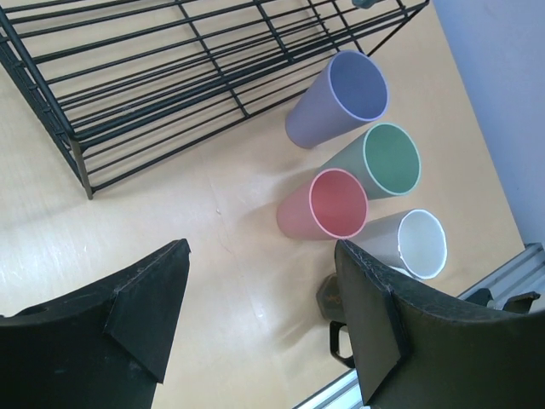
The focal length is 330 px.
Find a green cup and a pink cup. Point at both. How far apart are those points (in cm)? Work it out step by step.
Green cup: pixel (383, 158), depth ≈ 42.4 cm
Pink cup: pixel (326, 209), depth ≈ 42.2 cm
Offset across the image ≈ 9.8 cm
Depth offset = 42.4 - 42.2 = 0.2 cm
Straight-line distance = √(offset across the image² + depth offset²) = √(9.8² + 0.2²) = 9.8 cm
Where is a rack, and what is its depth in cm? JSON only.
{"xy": [123, 97], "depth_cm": 38.1}
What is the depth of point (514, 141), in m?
0.66
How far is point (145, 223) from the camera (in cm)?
36.7
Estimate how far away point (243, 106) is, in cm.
44.5
